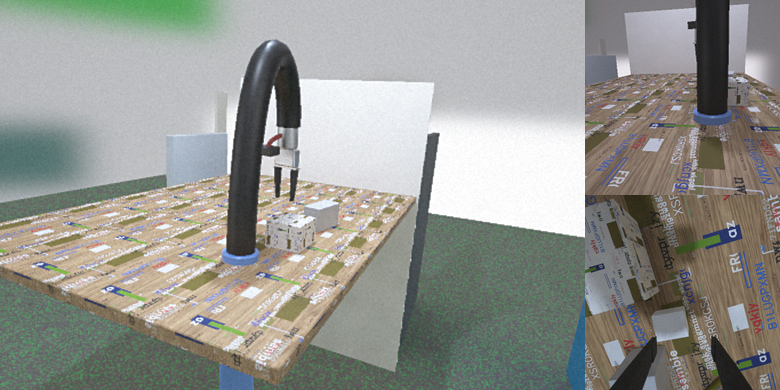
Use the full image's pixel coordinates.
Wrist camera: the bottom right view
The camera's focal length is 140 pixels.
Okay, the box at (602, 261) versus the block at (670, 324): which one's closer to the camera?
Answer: box
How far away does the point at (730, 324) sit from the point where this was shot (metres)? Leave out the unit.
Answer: 0.238
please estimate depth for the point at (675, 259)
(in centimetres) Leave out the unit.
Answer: 22.6
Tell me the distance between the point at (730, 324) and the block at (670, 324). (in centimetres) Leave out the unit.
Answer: 10.1
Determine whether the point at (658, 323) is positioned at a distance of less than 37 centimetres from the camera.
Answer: Yes
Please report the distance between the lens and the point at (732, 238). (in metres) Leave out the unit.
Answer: 0.218
